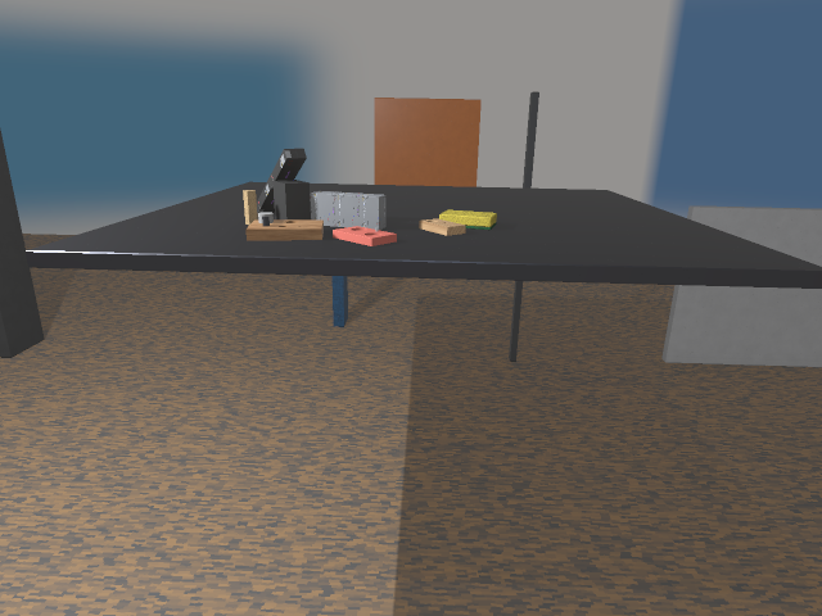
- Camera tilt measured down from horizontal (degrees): 18
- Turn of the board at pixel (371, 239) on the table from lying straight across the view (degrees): 43
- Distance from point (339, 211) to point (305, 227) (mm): 141
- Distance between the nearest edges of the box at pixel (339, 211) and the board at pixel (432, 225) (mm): 72
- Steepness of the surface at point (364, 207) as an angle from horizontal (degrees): 90
